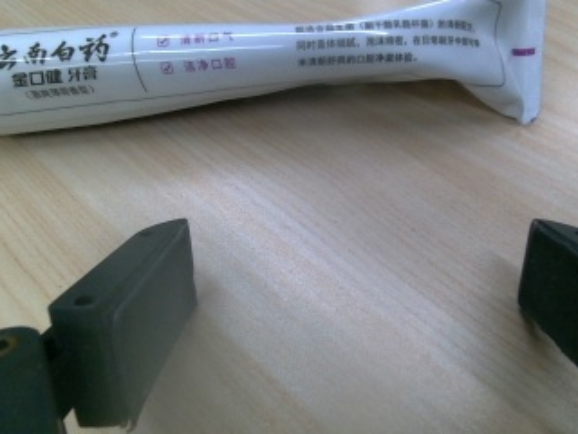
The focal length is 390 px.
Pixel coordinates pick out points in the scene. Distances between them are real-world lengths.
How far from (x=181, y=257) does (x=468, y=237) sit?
2.94 inches

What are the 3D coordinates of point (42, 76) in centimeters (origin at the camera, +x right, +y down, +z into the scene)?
(-6.5, -3.7, 11.0)

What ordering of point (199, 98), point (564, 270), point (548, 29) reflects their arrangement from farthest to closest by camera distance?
point (548, 29)
point (199, 98)
point (564, 270)

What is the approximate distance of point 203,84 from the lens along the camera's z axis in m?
0.110

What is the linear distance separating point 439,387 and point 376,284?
0.028 metres

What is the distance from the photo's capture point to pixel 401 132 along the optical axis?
123mm

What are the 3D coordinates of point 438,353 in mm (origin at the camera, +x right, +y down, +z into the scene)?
(36, 33, 91)

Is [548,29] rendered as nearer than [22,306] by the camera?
No

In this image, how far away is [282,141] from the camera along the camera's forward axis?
4.95 inches

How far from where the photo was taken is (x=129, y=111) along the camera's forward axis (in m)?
0.120

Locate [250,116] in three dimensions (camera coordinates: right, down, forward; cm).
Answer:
(-1.3, -3.3, 13.2)

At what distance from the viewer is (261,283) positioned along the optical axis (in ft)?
0.341

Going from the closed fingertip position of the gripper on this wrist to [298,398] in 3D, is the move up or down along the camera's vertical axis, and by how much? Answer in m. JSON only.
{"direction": "down", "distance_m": 0.035}

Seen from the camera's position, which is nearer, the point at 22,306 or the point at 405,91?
the point at 22,306

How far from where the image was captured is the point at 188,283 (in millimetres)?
89

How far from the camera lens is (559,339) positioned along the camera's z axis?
2.86 inches

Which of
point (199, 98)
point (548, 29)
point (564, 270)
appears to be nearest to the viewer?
point (564, 270)

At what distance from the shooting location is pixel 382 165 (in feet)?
0.388

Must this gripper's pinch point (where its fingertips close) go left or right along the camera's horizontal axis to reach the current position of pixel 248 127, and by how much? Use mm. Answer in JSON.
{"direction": "left", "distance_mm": 31}

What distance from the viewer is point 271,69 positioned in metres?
0.106

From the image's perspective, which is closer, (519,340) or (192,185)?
(519,340)

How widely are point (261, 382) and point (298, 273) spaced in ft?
0.092

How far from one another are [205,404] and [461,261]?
73 millimetres

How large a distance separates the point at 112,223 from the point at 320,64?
73 millimetres

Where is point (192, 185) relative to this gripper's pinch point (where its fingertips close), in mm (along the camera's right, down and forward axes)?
(-47, -16, 9)

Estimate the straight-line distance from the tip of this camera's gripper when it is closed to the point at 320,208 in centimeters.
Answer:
1.3
